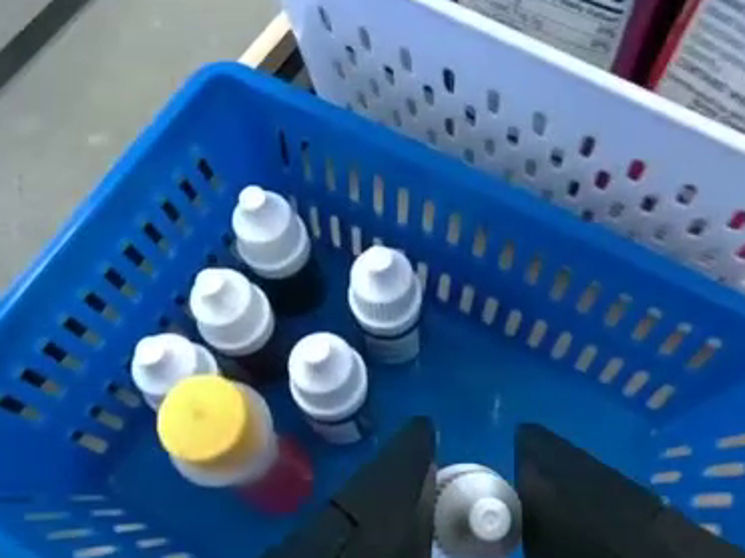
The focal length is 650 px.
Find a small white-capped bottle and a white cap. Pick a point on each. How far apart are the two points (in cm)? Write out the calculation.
Small white-capped bottle: pixel (384, 294), depth ≈ 14.7 cm
White cap: pixel (229, 304), depth ≈ 14.6 cm
Difference in the image plane ≈ 3.5 cm
Depth difference = 14.7 − 14.6 = 0.1 cm
Distance = √(difference in the image plane² + depth difference²) = √(3.5² + 0.1²) = 3.5 cm
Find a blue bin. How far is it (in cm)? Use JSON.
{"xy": [585, 340], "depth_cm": 16.3}
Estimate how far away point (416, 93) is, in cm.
14.8
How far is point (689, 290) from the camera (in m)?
0.129
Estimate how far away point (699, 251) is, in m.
0.140
